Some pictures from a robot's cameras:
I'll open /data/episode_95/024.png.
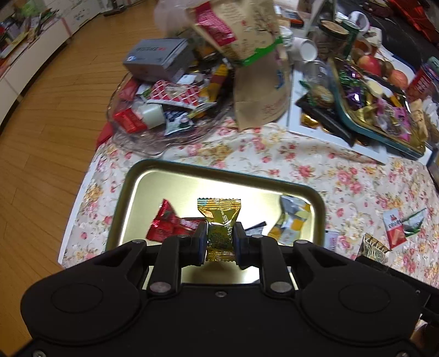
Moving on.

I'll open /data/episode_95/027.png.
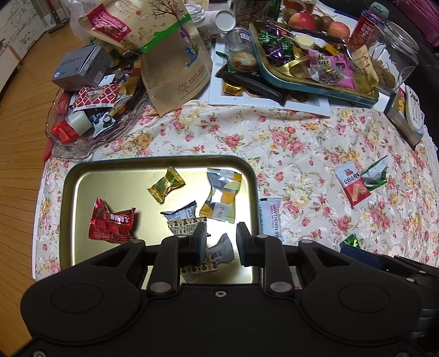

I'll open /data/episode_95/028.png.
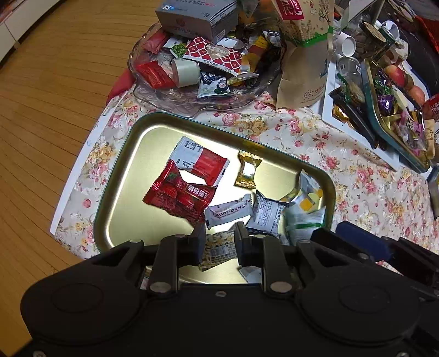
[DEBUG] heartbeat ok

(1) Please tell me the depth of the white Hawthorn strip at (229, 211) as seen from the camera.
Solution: Approximately 10.3 inches
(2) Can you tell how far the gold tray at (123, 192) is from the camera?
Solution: Approximately 10.2 inches
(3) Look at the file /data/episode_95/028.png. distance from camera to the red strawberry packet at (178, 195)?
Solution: Approximately 9.6 inches
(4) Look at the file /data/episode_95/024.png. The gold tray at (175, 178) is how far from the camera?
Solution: Approximately 12.6 inches
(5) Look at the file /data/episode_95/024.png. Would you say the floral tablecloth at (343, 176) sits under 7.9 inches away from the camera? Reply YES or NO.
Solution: NO
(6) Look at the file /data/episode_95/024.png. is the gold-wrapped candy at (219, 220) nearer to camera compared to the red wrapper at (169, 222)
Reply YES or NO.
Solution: YES
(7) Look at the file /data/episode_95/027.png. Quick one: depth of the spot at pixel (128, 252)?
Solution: Approximately 3.2 inches
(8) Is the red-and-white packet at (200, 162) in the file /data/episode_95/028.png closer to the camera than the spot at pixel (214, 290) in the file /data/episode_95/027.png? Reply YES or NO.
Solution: NO
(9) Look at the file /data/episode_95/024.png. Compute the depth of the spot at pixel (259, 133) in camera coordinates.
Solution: Approximately 13.8 inches
